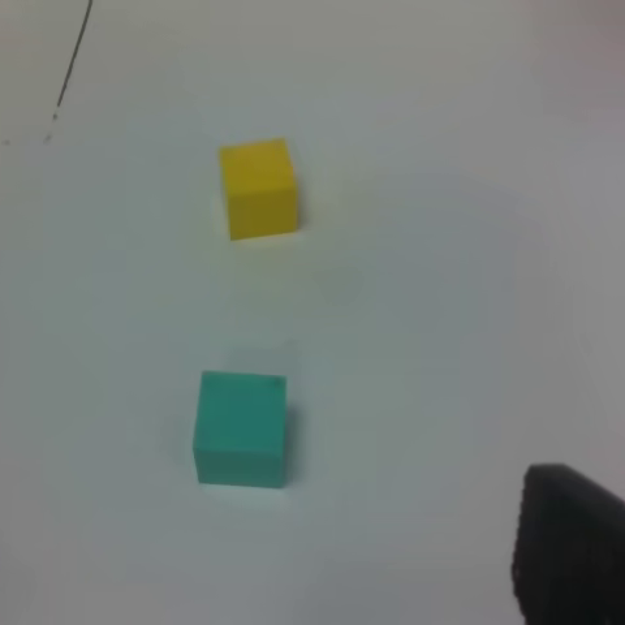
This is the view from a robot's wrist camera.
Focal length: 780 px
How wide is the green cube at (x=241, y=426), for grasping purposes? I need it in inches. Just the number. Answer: 1.6
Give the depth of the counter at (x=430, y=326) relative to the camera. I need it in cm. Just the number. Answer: 42.7
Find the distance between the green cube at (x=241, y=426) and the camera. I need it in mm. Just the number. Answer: 356
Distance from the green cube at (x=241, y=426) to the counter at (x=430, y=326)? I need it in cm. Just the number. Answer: 13.4
